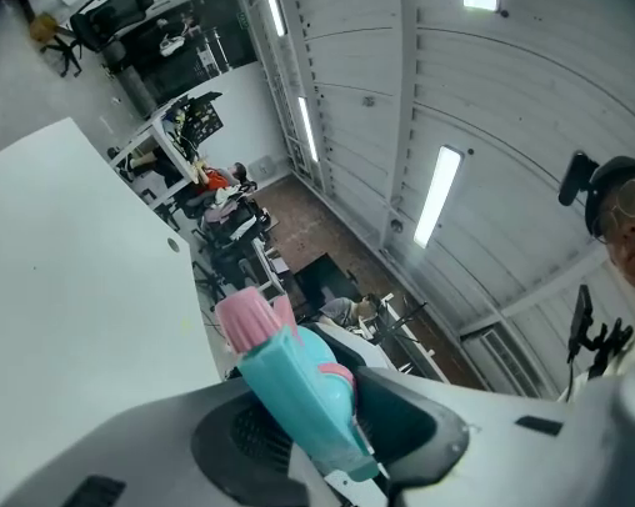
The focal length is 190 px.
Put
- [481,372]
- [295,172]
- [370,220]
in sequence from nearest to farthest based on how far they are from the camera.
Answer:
[481,372]
[370,220]
[295,172]

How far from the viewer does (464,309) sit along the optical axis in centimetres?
230.2

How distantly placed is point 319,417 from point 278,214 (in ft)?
14.942

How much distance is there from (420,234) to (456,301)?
1382mm

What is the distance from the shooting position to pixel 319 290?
294.7cm

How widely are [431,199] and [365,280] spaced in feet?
6.208

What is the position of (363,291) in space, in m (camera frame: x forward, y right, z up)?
(3.105, 0.774, -0.642)

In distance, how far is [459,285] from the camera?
2.235 metres

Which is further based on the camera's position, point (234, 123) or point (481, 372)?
point (234, 123)

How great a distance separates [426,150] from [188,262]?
2.280 m

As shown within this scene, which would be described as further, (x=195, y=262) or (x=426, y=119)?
(x=195, y=262)

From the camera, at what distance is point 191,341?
1.331ft

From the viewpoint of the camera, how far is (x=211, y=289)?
2164mm

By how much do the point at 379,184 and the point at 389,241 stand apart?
1.038 metres

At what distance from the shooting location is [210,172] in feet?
6.249

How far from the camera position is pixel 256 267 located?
3490mm

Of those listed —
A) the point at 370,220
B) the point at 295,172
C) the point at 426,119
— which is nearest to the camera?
the point at 426,119

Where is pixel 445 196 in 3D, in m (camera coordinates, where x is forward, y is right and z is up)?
(1.466, 1.120, 0.530)

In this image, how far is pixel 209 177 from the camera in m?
1.838

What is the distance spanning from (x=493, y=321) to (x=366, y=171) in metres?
2.845

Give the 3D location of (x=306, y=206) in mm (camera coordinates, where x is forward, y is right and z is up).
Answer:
(4406, -250, 1097)

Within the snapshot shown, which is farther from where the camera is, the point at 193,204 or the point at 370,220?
the point at 370,220

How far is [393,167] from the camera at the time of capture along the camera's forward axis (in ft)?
6.995
